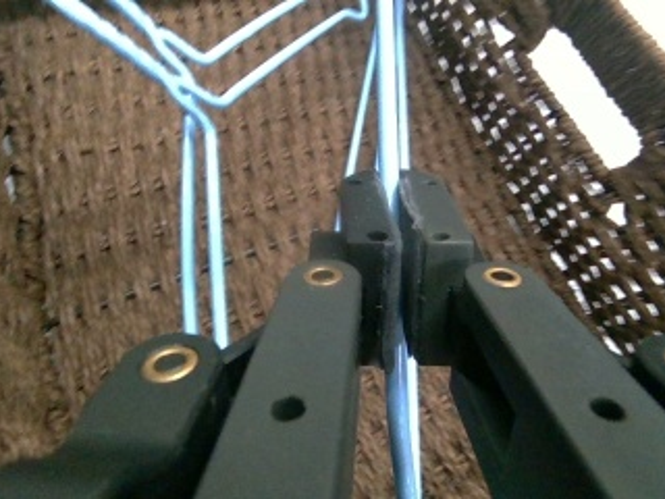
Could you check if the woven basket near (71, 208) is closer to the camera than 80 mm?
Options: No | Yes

No

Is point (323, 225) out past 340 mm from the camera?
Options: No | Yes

No

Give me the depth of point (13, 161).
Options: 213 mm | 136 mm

213 mm

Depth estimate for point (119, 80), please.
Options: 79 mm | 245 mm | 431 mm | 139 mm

245 mm

